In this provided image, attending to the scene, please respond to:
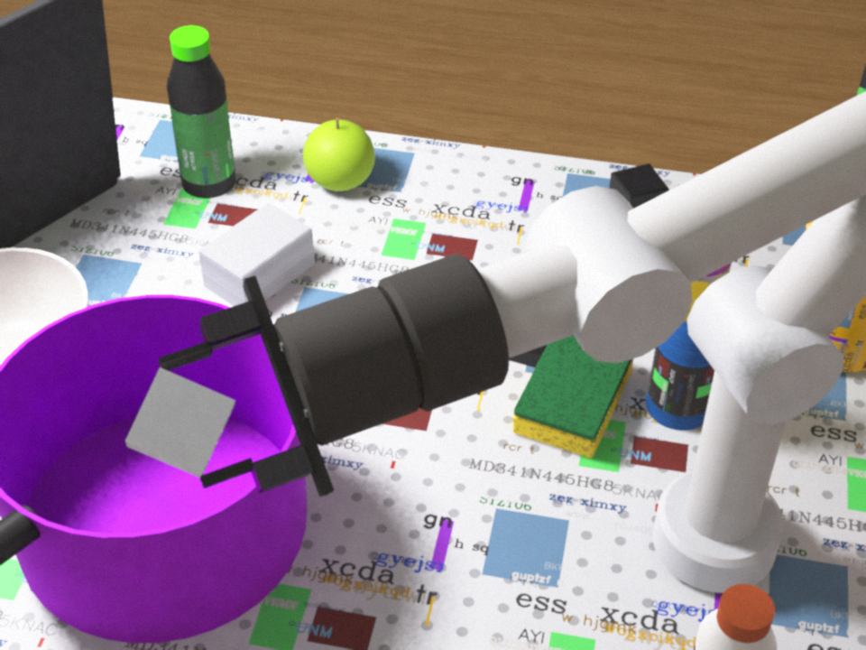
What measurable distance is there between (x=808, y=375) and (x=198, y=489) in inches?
16.60

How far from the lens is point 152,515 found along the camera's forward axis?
0.945 m

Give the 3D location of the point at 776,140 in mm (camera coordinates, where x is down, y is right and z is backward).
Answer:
(-93, 174, -708)

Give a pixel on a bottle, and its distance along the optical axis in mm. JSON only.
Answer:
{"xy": [199, 116], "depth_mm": 1125}

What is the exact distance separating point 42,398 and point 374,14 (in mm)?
1729

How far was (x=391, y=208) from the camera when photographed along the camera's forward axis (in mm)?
1179

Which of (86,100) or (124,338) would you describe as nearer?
(124,338)

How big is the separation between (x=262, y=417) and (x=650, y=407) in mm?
279

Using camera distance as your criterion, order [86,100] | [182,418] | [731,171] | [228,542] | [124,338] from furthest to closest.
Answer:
1. [86,100]
2. [124,338]
3. [228,542]
4. [731,171]
5. [182,418]

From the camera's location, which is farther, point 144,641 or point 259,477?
point 144,641

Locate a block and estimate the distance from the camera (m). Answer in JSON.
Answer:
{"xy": [258, 254], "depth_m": 1.077}

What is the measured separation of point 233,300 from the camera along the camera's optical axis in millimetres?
1087

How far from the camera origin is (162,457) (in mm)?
648

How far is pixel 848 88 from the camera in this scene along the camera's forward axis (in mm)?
2400

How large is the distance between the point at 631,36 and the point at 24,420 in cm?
179.3

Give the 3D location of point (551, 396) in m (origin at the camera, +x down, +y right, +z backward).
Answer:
(0.051, 0.084, -0.995)

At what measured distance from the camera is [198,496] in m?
0.956

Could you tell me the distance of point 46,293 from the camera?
106.9 centimetres

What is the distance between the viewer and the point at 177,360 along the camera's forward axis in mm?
662
